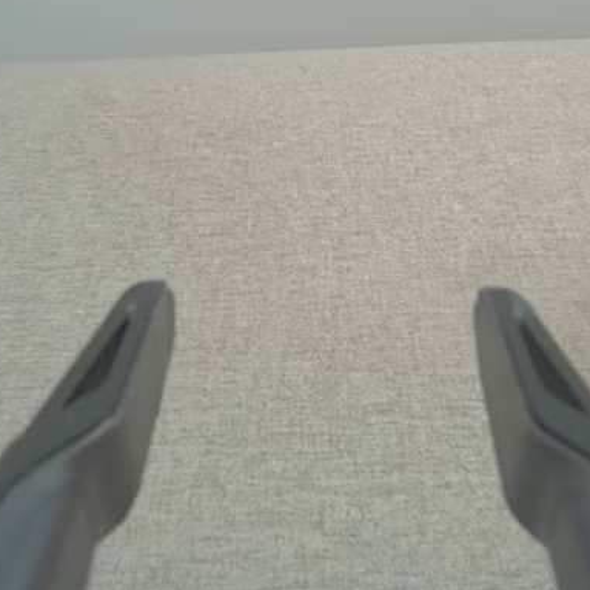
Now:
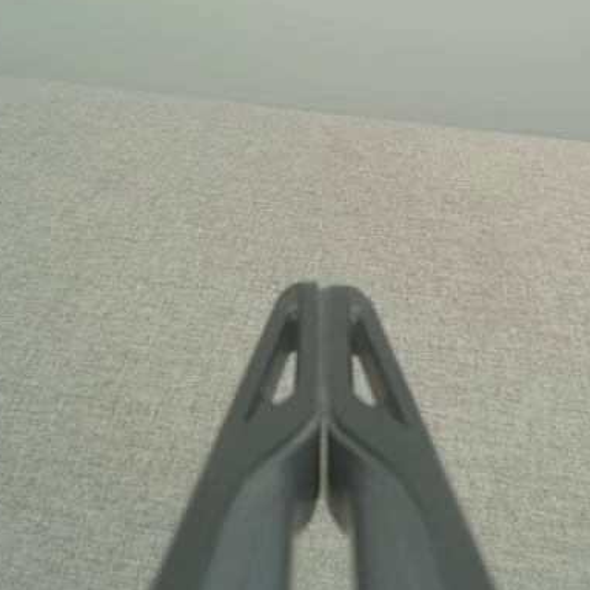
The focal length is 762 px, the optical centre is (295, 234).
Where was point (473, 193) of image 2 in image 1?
[235, 120]
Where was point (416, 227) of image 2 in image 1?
[160, 169]
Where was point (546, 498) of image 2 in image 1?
[262, 463]
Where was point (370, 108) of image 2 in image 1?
[190, 50]
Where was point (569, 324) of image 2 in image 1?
[318, 251]
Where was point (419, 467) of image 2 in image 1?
on the gripper
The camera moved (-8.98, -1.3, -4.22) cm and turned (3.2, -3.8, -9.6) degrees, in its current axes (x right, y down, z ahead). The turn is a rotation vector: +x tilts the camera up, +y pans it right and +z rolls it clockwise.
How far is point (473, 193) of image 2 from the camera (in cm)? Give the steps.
Match in image 1: (235, 120)
Lens distortion: small
With the camera's turn undone = (235, 120) rotated by (-3.2, 3.8, 9.6) degrees = (302, 159)
Parallax in x = 302 - 473 = -171 px
Pixels from centre = 302 - 295 = 7 px
Depth = (focal length * move right - pixels from centre * move ahead) / parallax = (762 * (-8.98) - 7 * (-4.22)) / (-171) = (-6842.76 - (-29.54)) / (-171) = -6813.22 / (-171) = 39.8 cm
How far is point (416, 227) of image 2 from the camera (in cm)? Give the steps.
Match in image 1: (160, 169)
Lens distortion: small
With the camera's turn undone = (160, 169) rotated by (-3.2, 3.8, 9.6) degrees = (221, 195)
Parallax in x = 221 - 416 = -195 px
Pixels from centre = 221 - 295 = -74 px
Depth = (focal length * move right - pixels from centre * move ahead) / parallax = (762 * (-8.98) - (-74) * (-4.22)) / (-195) = (-6842.76 - 312.28) / (-195) = -7155.04 / (-195) = 36.7 cm
